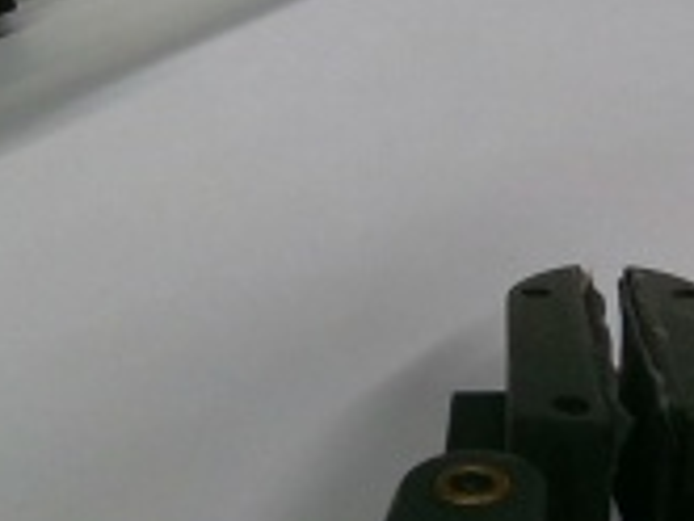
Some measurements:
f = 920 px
[INFO] front-most of the spot at x=338, y=123, the spot at x=220, y=346: spot at x=220, y=346
[INFO] the spot at x=94, y=249 depth estimate (centimetres): 12.7
[INFO] measured depth of the spot at x=220, y=376 (centimetres): 11.7
[INFO] distance from camera to the spot at x=544, y=23 (centimetres): 15.2
